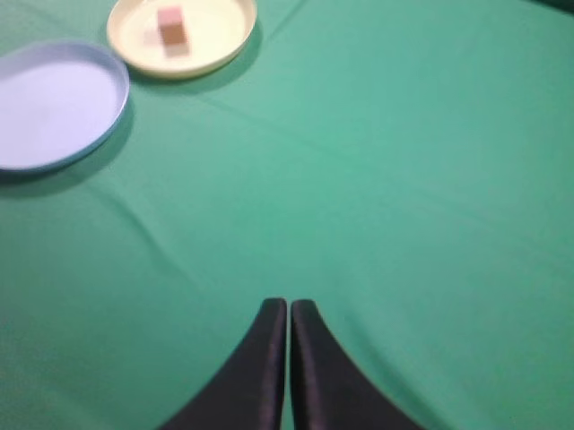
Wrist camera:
**How much depth separates the surface at <276, 370> from the surface at <126, 97>?**
418 millimetres.

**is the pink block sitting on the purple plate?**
no, the pink block is on the cream-coloured plate.

**For this image, determine the depth of the plate @ <219, 37>.**
Somewhere near 571 millimetres.

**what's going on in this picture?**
two round plates, one of them holding a small pinkish block, sit near the top left of a green cloth, with a dark pointed shape poking in at the bottom.

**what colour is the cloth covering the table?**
green

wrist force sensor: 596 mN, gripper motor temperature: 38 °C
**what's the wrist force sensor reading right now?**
the wrist force sensor reads 596 mN.

